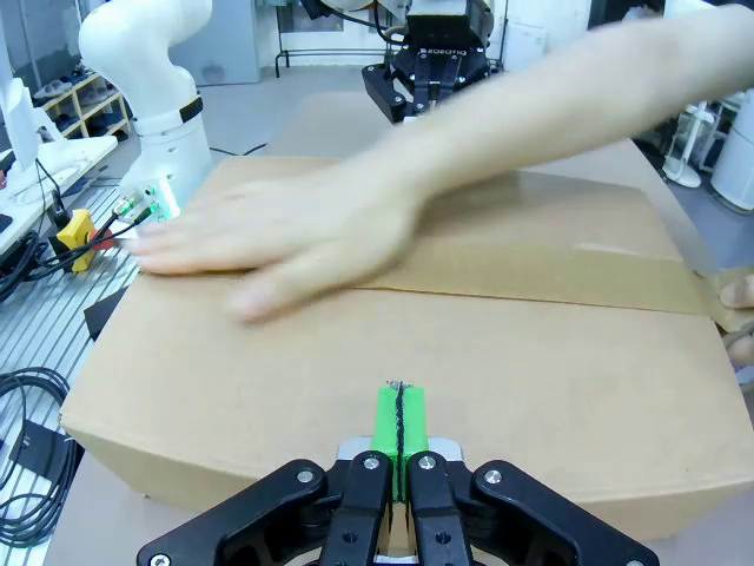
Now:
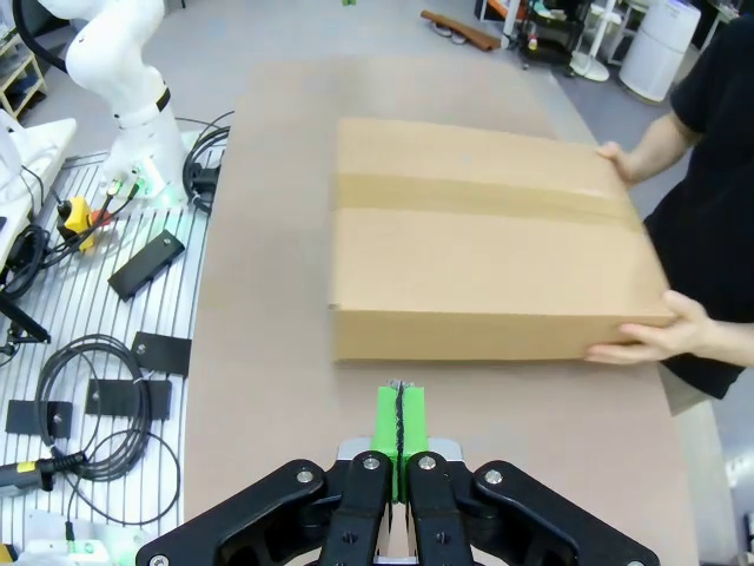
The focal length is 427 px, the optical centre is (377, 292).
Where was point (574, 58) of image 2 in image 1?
[667, 162]
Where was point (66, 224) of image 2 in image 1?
[59, 235]
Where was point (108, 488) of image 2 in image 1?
[9, 555]
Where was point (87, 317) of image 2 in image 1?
[52, 347]
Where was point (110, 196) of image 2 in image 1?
[115, 215]
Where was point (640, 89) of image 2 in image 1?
[732, 196]
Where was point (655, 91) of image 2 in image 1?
[747, 198]
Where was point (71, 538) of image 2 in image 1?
out of view
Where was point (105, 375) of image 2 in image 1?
[44, 421]
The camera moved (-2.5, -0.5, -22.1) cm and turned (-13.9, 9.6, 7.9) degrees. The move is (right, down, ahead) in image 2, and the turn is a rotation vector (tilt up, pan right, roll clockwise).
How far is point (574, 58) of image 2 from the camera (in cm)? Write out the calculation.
In image 1: (667, 162)
Lens distortion: too large to triangulate
Estimated depth ~ 260.0 cm
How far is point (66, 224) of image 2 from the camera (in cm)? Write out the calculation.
In image 1: (59, 235)
Lens distortion: too large to triangulate
Estimated depth ~ 64.5 cm
